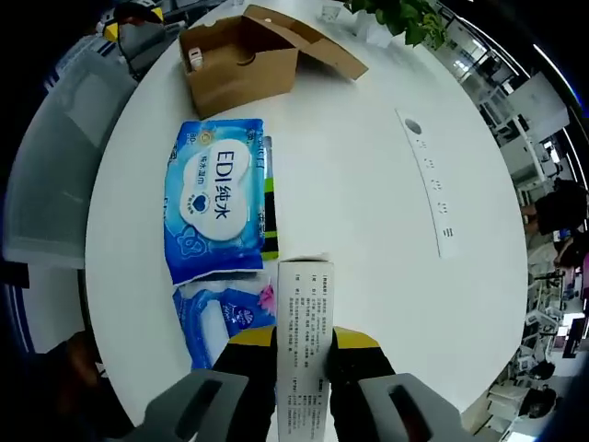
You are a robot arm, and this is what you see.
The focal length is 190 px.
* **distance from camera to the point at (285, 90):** 25 centimeters.
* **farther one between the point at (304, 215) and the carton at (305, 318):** The point at (304, 215).
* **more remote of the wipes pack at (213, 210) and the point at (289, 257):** The point at (289, 257).
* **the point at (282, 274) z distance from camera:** 9 centimeters.
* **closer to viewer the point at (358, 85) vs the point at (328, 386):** The point at (328, 386).
